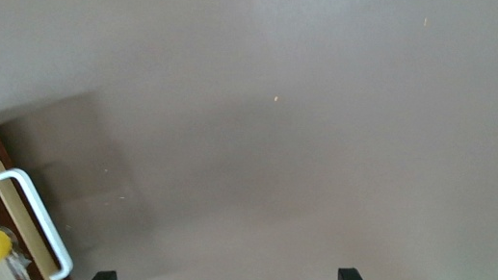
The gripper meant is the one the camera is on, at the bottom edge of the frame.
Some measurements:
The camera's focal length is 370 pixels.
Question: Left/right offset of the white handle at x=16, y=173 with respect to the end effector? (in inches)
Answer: left by 11.7 in

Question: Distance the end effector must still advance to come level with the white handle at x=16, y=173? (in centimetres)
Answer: 32.4 cm

